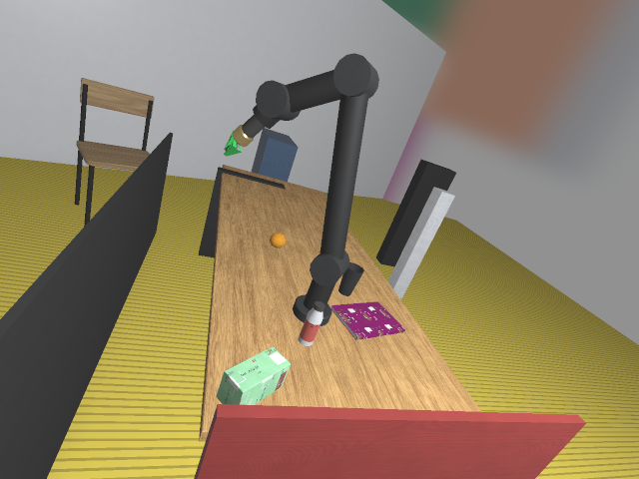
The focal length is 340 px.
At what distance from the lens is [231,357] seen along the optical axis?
2.615ft

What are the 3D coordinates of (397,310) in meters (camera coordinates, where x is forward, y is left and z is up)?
(1.276, -0.298, -0.271)

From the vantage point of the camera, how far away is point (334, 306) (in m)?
1.127

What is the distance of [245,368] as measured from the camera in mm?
686

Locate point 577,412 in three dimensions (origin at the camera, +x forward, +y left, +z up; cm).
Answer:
(216.7, -166.6, -111.8)

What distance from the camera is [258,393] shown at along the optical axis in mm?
689

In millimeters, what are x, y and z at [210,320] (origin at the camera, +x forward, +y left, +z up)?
(894, 291, -217)

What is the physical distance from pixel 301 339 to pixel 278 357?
0.600ft

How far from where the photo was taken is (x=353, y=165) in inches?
34.58

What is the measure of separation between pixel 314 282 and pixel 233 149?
18.01 inches

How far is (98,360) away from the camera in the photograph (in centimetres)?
134.4

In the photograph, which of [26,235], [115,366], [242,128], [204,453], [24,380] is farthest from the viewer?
[26,235]

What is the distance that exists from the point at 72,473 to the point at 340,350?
88.8 cm

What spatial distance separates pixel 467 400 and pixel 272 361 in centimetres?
59.6

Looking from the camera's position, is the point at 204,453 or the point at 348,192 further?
the point at 348,192

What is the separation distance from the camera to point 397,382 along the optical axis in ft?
3.004

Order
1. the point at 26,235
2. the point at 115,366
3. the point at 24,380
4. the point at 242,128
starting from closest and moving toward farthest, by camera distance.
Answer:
the point at 24,380
the point at 242,128
the point at 115,366
the point at 26,235

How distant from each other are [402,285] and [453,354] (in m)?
0.634

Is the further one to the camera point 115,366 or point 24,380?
point 115,366

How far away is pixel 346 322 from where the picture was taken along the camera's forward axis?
3.498 feet

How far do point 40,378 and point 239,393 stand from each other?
480mm

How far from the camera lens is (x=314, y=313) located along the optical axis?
2.922 ft
